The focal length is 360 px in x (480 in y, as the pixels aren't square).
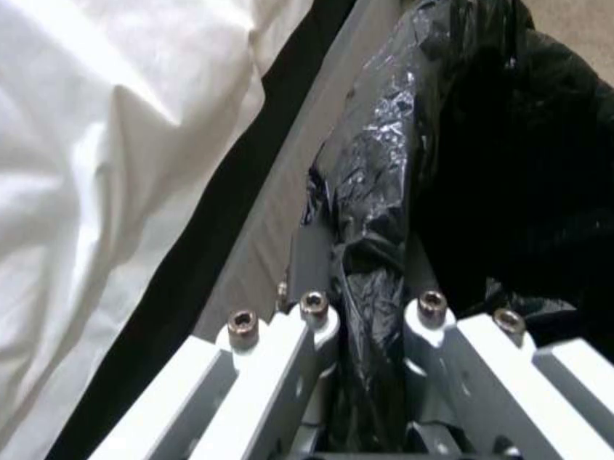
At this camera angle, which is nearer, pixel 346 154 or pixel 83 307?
pixel 346 154

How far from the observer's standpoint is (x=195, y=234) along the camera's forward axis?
0.402 metres

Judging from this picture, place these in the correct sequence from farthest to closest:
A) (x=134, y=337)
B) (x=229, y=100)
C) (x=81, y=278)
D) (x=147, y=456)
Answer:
(x=229, y=100) → (x=134, y=337) → (x=81, y=278) → (x=147, y=456)

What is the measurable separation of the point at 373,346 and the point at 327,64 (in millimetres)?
690

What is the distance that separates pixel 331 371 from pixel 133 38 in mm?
262

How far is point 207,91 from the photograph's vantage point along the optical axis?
1.096ft

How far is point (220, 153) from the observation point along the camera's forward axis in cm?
38.6

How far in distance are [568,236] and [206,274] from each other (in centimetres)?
35.3

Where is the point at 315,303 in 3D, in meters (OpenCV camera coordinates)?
(0.003, 0.015, 0.098)

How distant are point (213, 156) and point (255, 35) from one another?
0.136 meters

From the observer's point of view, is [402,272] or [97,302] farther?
[97,302]

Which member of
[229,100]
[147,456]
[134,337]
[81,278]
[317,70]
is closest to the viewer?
[147,456]

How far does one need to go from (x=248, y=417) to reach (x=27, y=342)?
0.245 meters

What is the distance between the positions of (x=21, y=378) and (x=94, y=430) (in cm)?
7.6

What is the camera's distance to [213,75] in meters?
0.338

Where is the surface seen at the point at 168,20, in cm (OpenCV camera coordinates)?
(-11.5, -13.1, 29.5)

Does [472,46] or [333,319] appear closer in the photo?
[333,319]

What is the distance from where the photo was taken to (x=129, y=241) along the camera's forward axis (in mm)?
297

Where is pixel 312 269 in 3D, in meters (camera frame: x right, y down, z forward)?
(0.002, 0.009, 0.107)

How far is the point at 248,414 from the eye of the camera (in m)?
0.068

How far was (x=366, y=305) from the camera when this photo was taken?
0.319ft

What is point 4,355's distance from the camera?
8.93 inches

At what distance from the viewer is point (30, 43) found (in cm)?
22.0
